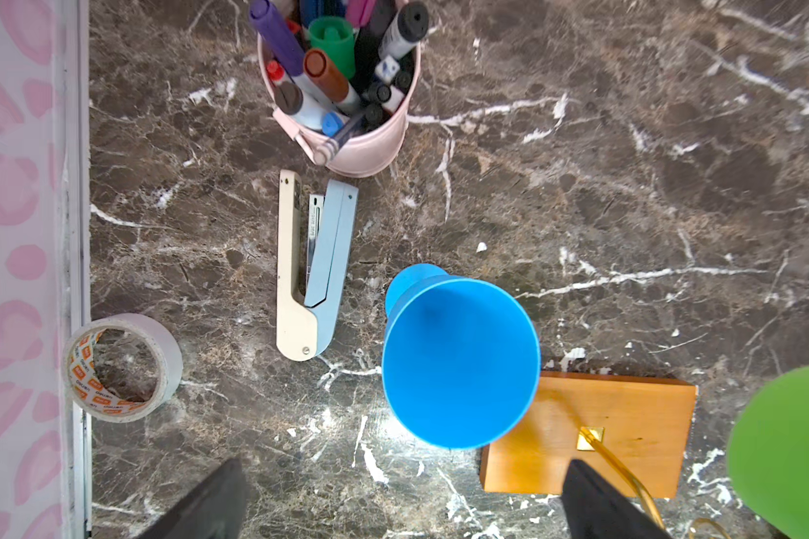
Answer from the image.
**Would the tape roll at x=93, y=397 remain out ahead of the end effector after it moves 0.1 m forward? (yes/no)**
yes

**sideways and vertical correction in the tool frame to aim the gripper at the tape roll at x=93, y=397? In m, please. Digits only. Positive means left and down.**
0.287, 0.132

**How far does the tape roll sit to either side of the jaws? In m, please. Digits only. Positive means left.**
0.287

